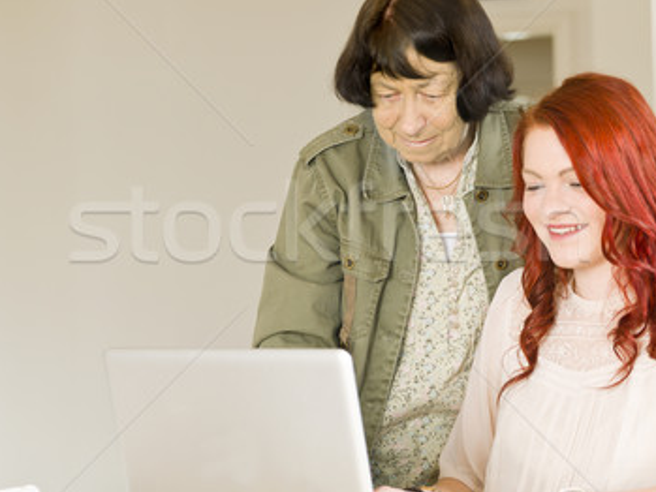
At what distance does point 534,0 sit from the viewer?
4.68 meters

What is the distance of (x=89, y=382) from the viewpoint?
4853 millimetres

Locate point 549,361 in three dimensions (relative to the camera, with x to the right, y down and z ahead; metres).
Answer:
(0.30, 0.16, 1.81)

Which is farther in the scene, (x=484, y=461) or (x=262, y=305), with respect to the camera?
(x=262, y=305)

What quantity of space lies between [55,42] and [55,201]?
1.92ft

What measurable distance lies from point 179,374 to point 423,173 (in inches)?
39.4

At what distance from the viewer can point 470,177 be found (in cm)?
225

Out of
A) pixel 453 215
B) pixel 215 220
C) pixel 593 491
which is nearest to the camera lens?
pixel 593 491

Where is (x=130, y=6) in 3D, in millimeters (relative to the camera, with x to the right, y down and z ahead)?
(-739, -897, 4970)

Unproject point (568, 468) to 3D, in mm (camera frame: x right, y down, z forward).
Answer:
(309, 286, 1715)

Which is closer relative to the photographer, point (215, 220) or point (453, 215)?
point (453, 215)

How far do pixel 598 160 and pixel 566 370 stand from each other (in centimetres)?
28

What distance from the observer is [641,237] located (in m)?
1.77

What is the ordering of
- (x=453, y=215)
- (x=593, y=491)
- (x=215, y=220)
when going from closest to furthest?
(x=593, y=491) < (x=453, y=215) < (x=215, y=220)

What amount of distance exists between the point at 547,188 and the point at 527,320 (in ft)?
0.61

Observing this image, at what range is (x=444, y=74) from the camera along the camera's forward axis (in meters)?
2.19

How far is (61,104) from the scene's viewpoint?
489cm

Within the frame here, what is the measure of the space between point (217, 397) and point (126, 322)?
11.7ft

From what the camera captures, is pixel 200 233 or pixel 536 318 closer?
pixel 536 318

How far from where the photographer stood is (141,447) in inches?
57.4

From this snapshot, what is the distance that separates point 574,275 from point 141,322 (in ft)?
10.5

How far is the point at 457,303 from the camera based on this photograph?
7.16 ft

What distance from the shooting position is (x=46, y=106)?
4.86 metres
